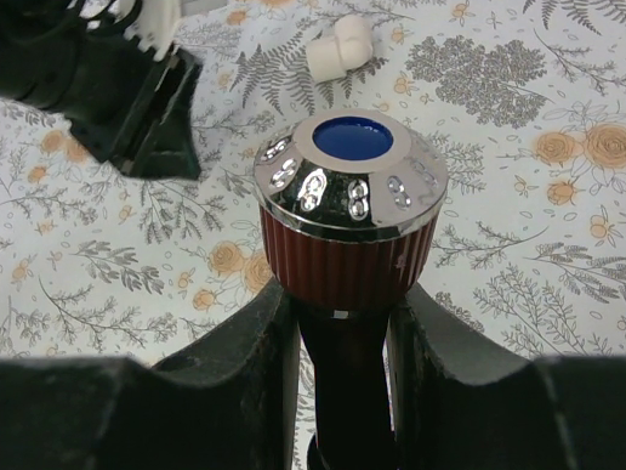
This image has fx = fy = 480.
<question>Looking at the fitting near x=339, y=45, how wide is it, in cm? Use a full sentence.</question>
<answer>A gripper closing on the fitting near x=339, y=45 needs an opening of about 3.9 cm.</answer>
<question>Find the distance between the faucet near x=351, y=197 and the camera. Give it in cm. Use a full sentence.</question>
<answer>Measured from the camera, the faucet near x=351, y=197 is 8.4 cm away.</answer>
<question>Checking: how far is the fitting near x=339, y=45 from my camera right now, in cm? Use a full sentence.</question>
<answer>Relative to the camera, the fitting near x=339, y=45 sits at a depth of 43.5 cm.</answer>
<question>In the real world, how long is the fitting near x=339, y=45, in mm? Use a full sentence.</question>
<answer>Along its longest axis, the fitting near x=339, y=45 measures 70 mm.</answer>
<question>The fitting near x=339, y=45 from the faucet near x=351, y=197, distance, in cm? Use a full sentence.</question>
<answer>The direct distance between the fitting near x=339, y=45 and the faucet near x=351, y=197 works out to 38.4 cm.</answer>
